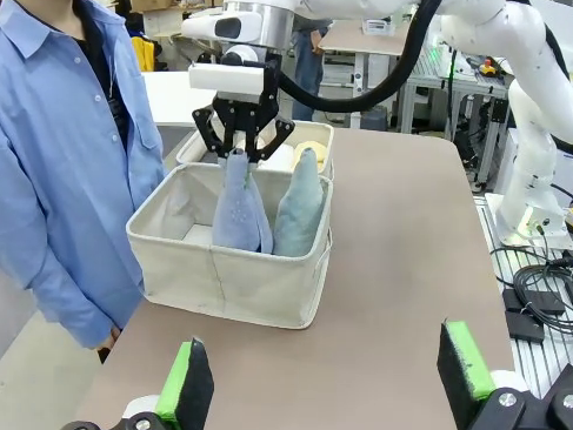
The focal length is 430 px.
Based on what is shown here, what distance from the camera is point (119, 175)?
75.5 cm

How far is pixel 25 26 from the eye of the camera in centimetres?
52.1

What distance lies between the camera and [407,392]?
0.524 m

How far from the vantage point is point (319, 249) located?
587 mm

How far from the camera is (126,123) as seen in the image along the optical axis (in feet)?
2.540

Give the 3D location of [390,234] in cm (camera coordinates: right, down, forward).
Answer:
(20.0, 3.7, 80.6)

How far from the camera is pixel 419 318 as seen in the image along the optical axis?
0.631 metres

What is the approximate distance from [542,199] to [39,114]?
3.660 ft

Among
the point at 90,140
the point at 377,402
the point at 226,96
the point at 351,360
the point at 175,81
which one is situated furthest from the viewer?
the point at 175,81

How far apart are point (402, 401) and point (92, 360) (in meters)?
1.425

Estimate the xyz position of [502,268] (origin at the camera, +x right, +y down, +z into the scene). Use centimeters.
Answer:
(51.9, 12.7, 92.8)

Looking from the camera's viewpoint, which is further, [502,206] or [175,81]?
[175,81]

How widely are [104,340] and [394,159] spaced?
2.664 feet

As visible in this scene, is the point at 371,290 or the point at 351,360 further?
the point at 371,290

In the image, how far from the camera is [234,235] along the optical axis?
567 mm

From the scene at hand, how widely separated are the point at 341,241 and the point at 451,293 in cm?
22.4

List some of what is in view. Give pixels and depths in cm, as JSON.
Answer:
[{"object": "tabletop", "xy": [398, 287], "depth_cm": 68.8}]

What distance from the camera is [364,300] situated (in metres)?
0.665
